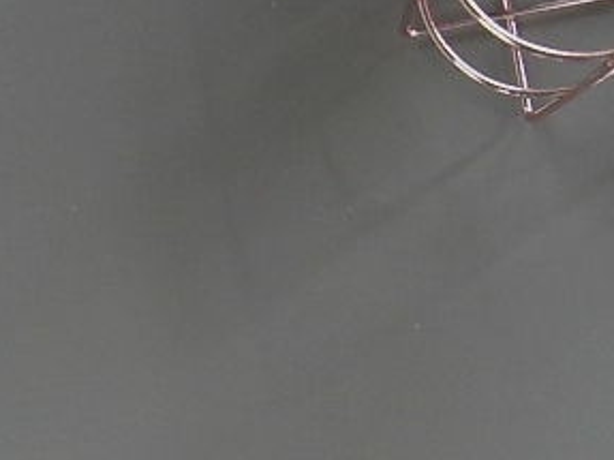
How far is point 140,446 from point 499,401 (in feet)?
0.49

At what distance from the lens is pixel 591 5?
1.352ft

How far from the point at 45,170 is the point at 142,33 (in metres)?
0.07

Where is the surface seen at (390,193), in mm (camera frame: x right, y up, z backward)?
(34, 15, -412)

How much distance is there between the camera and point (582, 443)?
1.332ft

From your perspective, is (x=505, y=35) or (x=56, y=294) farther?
(x=56, y=294)

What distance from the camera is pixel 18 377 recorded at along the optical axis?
0.41m

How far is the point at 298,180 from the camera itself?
413 mm

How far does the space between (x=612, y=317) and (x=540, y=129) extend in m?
0.08

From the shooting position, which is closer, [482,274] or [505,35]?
[505,35]

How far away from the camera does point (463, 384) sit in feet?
1.34

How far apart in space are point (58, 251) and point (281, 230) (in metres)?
0.09

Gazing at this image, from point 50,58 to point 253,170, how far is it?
3.80 inches

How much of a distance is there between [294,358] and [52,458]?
0.11 m

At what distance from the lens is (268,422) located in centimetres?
40.9

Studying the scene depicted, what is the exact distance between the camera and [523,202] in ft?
1.35

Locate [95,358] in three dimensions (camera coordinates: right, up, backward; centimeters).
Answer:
(-8.8, -5.4, -41.1)

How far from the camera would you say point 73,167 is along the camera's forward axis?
16.34 inches

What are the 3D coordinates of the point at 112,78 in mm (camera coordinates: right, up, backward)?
(-81, 63, -416)

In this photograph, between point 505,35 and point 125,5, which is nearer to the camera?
point 505,35

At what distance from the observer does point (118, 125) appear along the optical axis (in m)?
0.41
